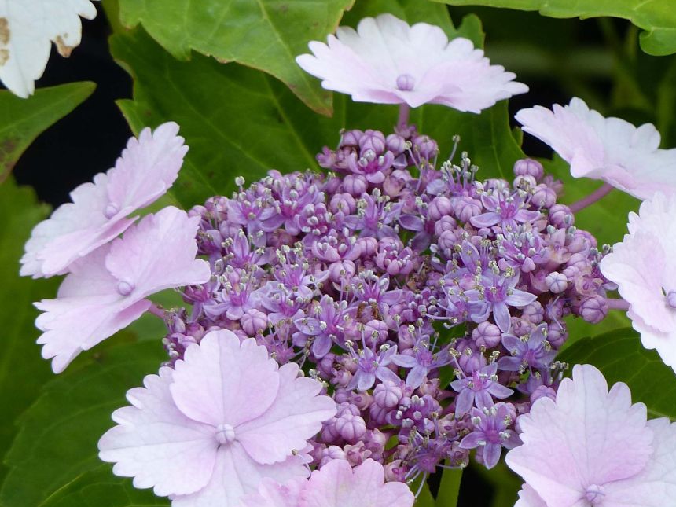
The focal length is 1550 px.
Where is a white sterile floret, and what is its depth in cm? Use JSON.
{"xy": [407, 65], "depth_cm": 28.4}
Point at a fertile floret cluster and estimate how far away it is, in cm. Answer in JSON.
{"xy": [402, 294], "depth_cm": 24.9}
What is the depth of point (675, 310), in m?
0.242
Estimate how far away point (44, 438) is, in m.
0.318
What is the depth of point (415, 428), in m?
0.237
